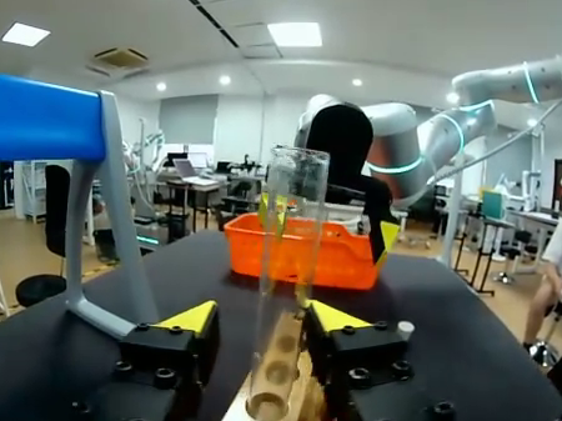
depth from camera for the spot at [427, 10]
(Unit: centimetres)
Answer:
approx. 174 cm
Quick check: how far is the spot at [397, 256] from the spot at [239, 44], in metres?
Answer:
approx. 3.52 m
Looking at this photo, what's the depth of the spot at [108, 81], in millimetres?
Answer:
approx. 3841 mm
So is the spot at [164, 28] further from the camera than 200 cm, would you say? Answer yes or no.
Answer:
yes
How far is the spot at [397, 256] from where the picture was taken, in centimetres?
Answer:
approx. 66 cm
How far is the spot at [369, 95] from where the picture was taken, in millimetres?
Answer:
approx. 4707 mm
